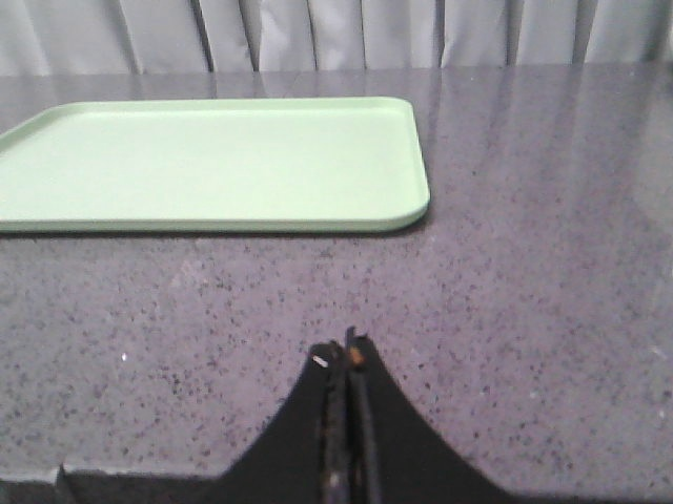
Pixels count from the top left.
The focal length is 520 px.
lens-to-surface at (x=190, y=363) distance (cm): 23.2
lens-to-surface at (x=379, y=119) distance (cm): 52.1
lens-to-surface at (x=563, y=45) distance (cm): 69.2
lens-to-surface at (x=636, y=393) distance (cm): 20.7
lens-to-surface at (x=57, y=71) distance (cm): 77.3
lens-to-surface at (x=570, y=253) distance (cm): 29.6
